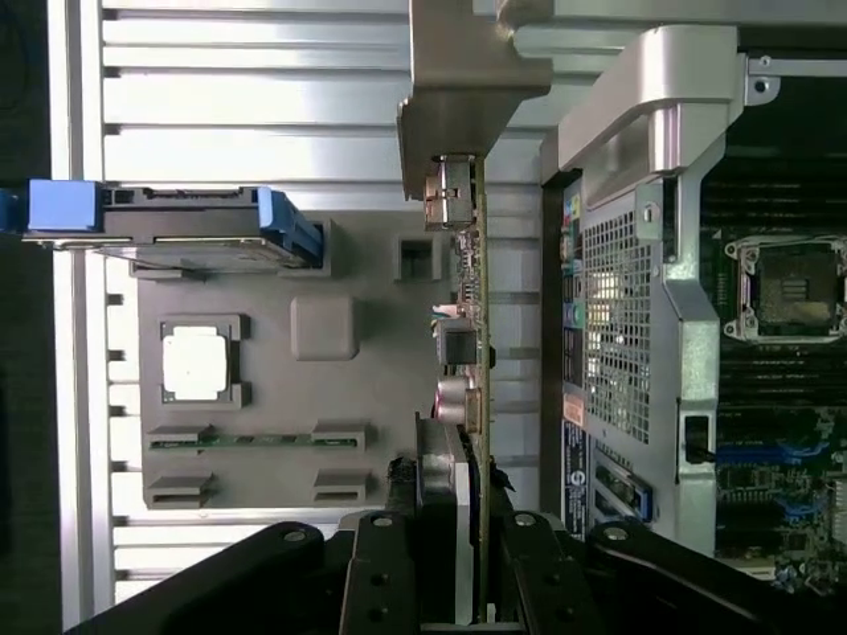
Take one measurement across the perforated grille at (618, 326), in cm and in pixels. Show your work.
Actual size ≈ 11.1 cm
Edge pixels: (618, 217), (618, 426)
Size in pixels = 426 − 217 = 209 px
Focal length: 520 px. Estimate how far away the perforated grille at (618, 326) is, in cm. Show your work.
Depth = focal length × actual size / size in pixels = 520 × 11.1 / 209 = 27.6 cm
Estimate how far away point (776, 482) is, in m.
0.371
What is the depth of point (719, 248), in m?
0.364
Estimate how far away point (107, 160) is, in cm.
37.1
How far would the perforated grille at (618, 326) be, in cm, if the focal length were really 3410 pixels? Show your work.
Depth = focal length × actual size / size in pixels = 3410 × 11.1 / 209 = 181.1 cm
